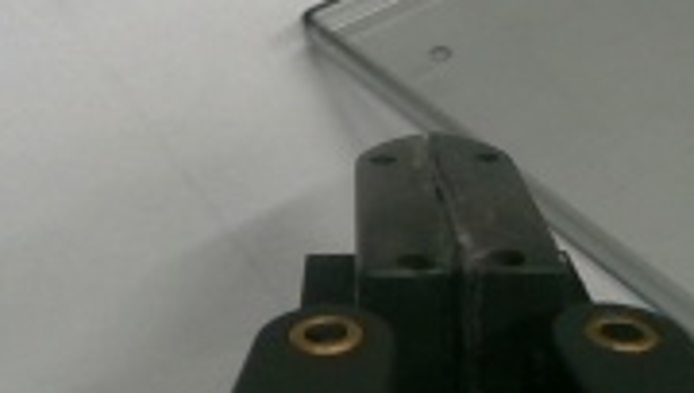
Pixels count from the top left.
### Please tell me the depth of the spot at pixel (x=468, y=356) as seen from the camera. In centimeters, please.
8.1 cm, roughly.

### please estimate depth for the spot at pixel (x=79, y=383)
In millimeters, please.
That's 101 mm.

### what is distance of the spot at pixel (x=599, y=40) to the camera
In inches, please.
It's roughly 5.8 in from the lens.

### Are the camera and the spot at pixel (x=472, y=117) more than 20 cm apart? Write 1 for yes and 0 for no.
0

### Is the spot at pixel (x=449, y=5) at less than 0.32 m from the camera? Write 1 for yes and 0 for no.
1

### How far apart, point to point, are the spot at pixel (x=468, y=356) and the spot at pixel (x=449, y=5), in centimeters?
8.0 cm or so.

